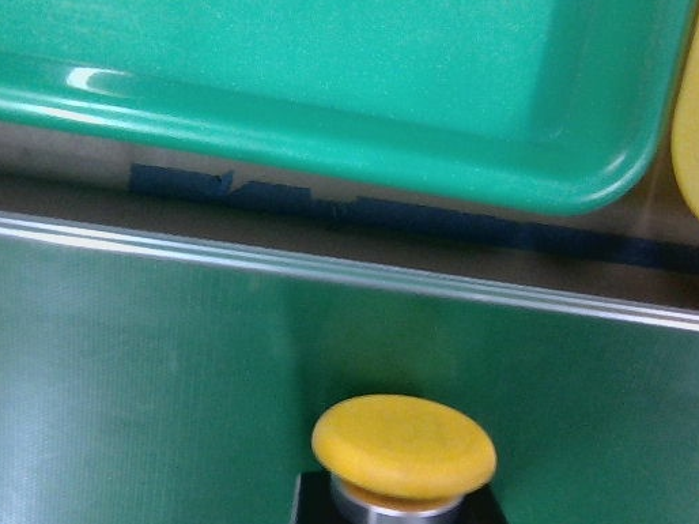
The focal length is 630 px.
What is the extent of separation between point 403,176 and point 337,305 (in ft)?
0.177

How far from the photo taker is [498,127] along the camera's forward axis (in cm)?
20.9

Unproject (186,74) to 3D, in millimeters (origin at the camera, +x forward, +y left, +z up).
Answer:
(201, 51, 59)

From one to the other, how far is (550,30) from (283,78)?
0.285ft

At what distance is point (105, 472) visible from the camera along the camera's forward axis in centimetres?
15.7

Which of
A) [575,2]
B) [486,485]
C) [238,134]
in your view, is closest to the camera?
[486,485]

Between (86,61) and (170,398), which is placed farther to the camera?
(86,61)

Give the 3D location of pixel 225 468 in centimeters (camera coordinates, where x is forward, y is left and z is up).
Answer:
(15.8, 3.1, -5.2)

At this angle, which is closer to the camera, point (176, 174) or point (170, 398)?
point (170, 398)

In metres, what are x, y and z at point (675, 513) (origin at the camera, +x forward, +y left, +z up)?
(0.167, -0.088, -0.068)

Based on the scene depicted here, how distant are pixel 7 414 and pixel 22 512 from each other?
1.07 inches

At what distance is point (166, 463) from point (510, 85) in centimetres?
15.4

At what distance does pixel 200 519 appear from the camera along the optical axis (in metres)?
0.160

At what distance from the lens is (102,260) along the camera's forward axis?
5.73 inches

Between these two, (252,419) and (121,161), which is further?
(121,161)

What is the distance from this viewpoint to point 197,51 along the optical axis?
199mm

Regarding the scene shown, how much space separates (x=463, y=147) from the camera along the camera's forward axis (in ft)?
0.651

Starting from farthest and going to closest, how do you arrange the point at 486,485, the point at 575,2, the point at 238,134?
the point at 575,2 → the point at 238,134 → the point at 486,485

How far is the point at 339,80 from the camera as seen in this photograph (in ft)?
0.668

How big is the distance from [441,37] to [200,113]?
8.0 centimetres

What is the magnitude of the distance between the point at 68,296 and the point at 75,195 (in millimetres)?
68

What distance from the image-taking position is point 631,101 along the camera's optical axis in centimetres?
19.1

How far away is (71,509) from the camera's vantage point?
0.159m
